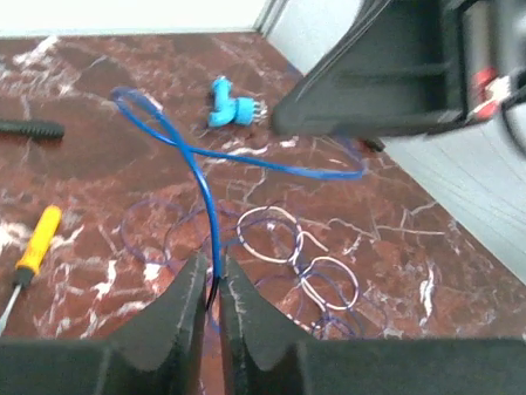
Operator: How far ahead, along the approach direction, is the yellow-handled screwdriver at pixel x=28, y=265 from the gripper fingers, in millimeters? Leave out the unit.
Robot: 118
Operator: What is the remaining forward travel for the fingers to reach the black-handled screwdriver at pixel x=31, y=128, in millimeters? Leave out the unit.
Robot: 286
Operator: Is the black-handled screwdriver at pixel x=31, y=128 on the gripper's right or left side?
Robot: left
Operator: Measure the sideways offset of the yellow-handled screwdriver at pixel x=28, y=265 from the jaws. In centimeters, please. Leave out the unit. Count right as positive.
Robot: -14.4
